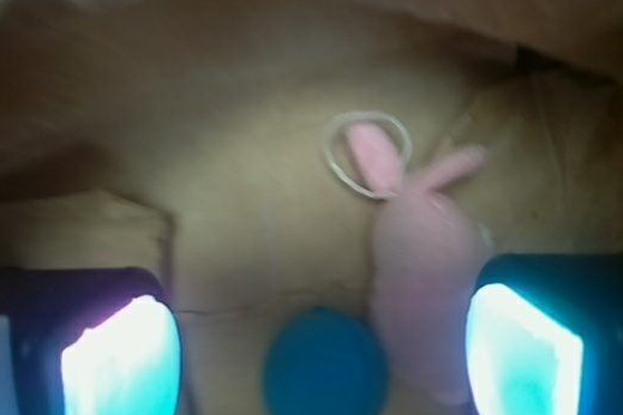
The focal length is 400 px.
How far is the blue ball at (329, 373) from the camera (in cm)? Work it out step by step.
Actual size ≈ 3.8 cm
Edge pixels: (262, 373), (388, 373)
Size in the image = 388 - 262 = 126 px
Distance = focal length × actual size / size in the image = 400 × 3.8 / 126 = 12.1 cm
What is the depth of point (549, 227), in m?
0.145
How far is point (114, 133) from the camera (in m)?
0.140
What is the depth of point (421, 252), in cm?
11.5
